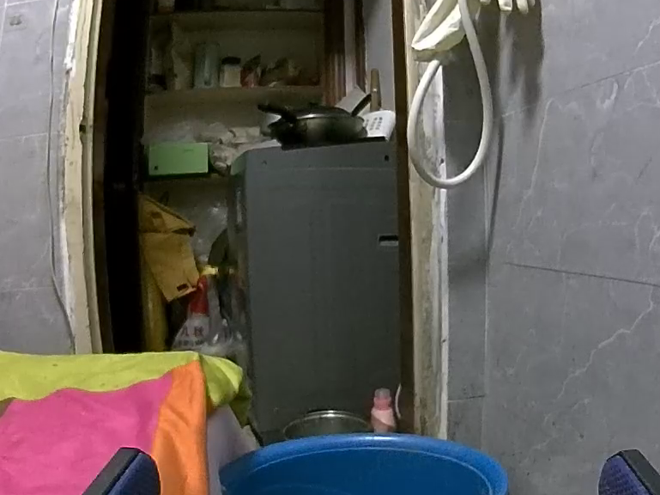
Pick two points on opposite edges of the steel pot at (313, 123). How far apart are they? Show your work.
Real size ≈ 29.7 cm
Opposite edges: (269, 124), (364, 124)
Apparent size = 364 - 269 = 95 px
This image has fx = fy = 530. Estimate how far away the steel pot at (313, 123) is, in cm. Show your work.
Depth = focal length × real size / apparent size = 530 × 29.7 / 95 = 165.7 cm
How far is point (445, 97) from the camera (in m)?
1.02
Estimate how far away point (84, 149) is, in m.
0.88
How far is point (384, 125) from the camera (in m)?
1.66
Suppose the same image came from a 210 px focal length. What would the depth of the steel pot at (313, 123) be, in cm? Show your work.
Depth = focal length × real size / apparent size = 210 × 29.7 / 95 = 65.7 cm
